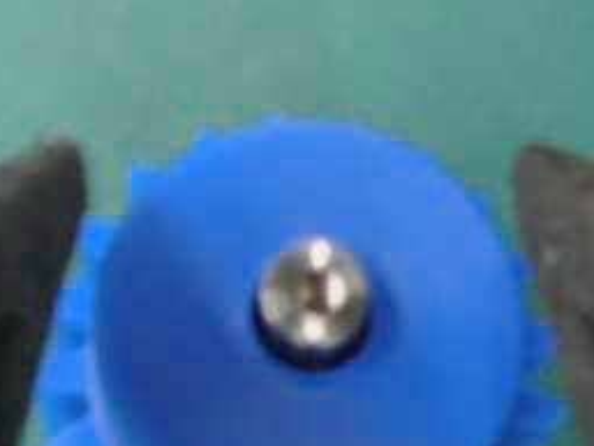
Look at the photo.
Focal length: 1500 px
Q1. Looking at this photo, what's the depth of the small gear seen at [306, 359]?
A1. roughly 16.3 cm

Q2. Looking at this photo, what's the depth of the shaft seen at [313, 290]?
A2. roughly 16.4 cm

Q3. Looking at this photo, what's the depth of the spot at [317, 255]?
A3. roughly 16.6 cm

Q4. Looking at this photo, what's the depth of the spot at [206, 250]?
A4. roughly 17.0 cm

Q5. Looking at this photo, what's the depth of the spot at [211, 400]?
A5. roughly 16.3 cm

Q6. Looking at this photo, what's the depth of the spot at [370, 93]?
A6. roughly 23.1 cm

